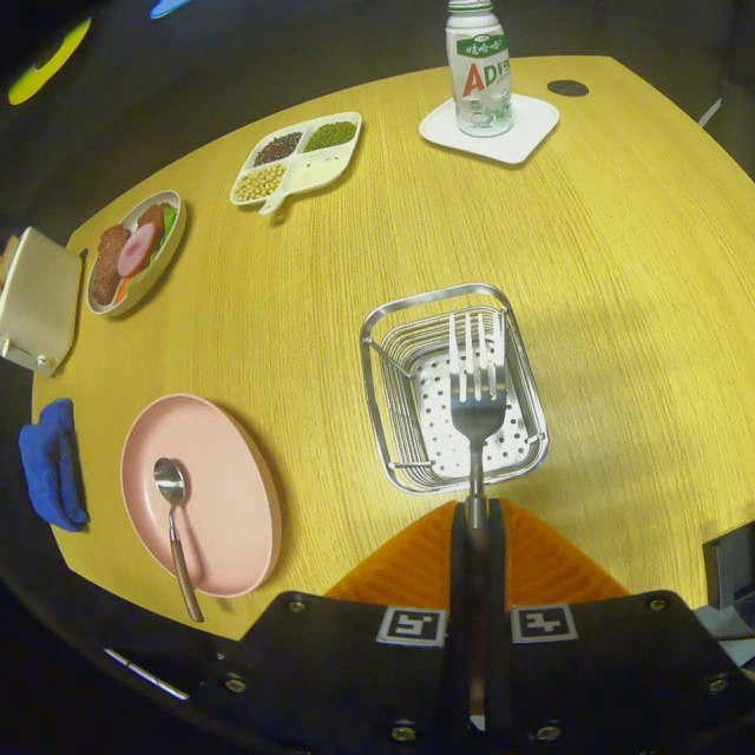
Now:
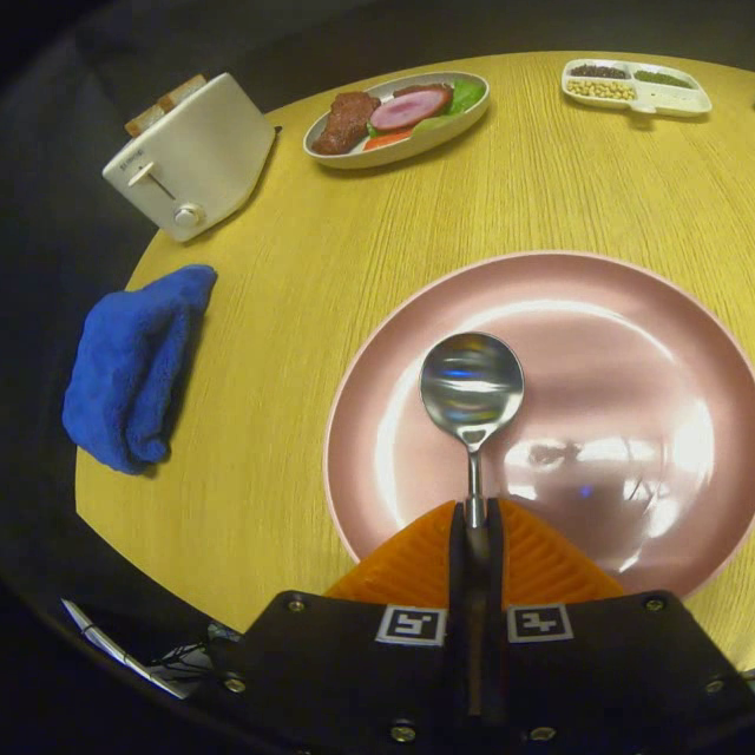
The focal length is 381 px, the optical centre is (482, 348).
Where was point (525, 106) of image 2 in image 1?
[213, 220]
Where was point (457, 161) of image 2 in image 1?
[169, 295]
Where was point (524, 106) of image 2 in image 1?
[212, 220]
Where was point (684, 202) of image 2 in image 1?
[270, 307]
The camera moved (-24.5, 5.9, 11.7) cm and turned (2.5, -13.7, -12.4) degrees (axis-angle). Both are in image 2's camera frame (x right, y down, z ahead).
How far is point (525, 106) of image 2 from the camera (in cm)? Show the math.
Same point in image 1: (213, 220)
Lens distortion: too large to triangulate
Depth ≈ 31.0 cm
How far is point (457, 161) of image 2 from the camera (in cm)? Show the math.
Same point in image 1: (169, 295)
Lens distortion: too large to triangulate
Depth ≈ 28.3 cm
